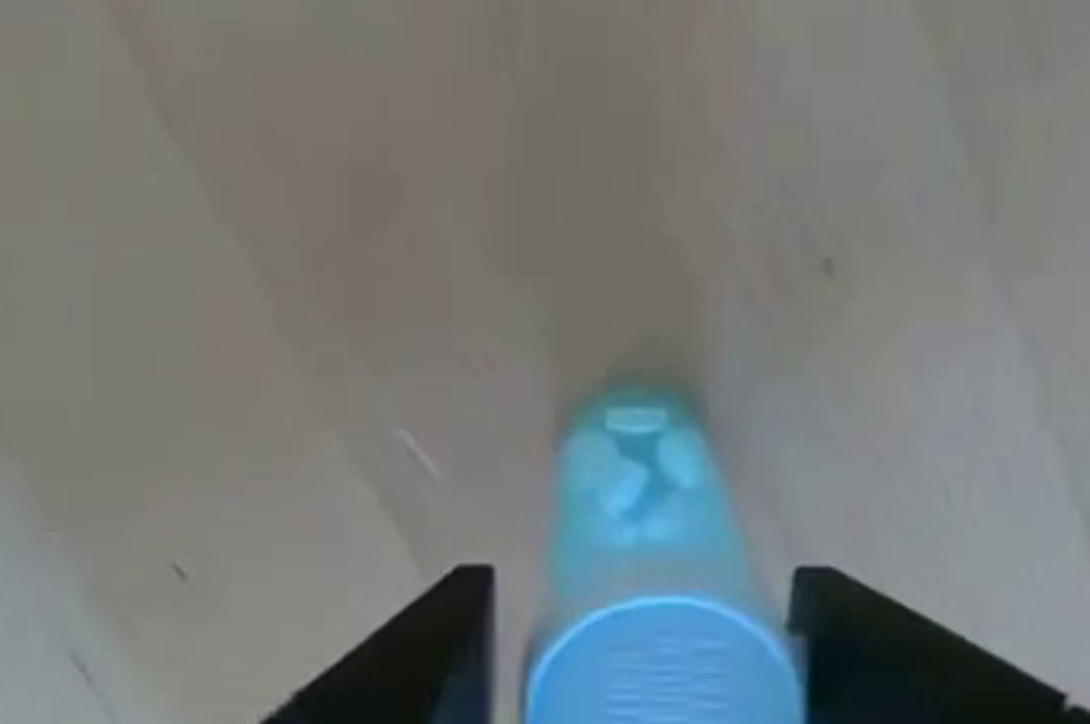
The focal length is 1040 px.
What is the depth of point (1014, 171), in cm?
13.8
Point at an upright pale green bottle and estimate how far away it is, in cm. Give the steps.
Pixel: (645, 664)
Edges: (551, 594), (782, 627)
Size in pixels = √((782 − 551)² + (627 − 594)²) = 233 px
Actual size ≈ 2.3 cm
Depth = focal length × actual size / size in pixels = 1040 × 2.3 / 233 = 10.3 cm
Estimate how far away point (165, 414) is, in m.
0.155
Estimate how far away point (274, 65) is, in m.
0.136
